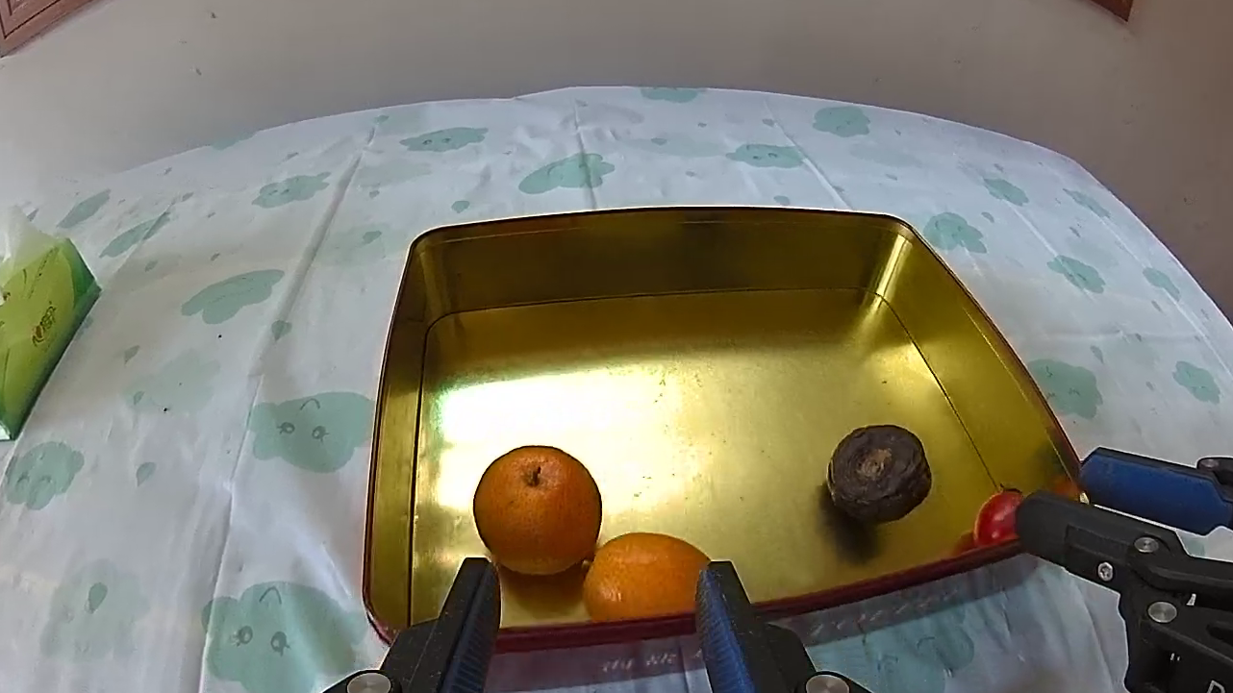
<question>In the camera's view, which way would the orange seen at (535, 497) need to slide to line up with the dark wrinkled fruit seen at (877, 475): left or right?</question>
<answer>right</answer>
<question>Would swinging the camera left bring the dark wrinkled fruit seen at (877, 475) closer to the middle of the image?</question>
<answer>no</answer>
